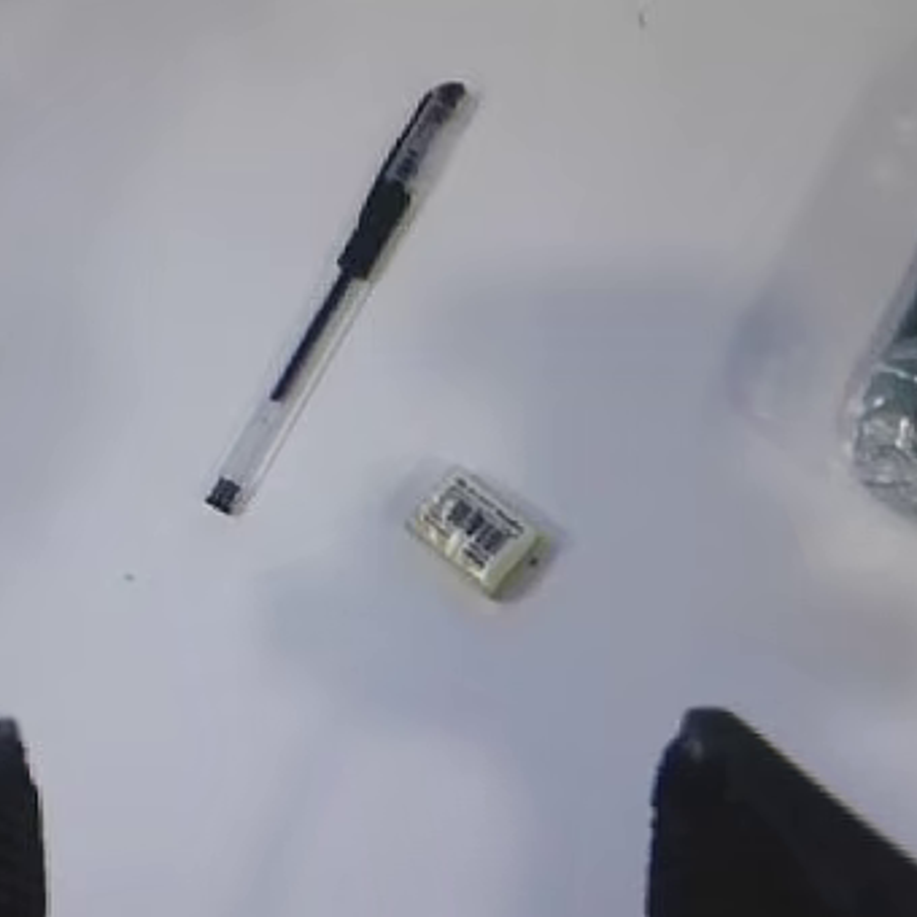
Does the extended centerline of the gripper come within 5 centimeters of the eraser located at column 478, row 529? Reply YES or NO.
NO.
The eraser located at column 478, row 529 — how far ahead of the fingertips along the approach axis? Give it in centimeters.
21.9 centimeters in the pointing direction.
